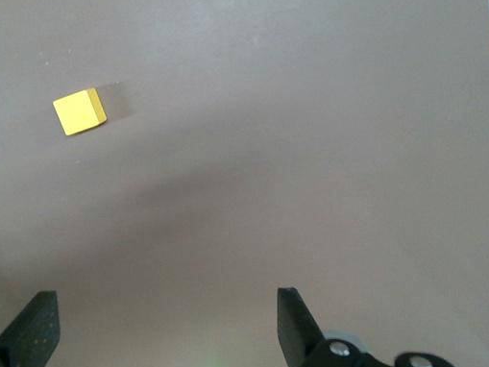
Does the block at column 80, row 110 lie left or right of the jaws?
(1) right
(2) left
(2) left
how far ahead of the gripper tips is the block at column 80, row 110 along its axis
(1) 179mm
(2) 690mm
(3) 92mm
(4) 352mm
(4) 352mm
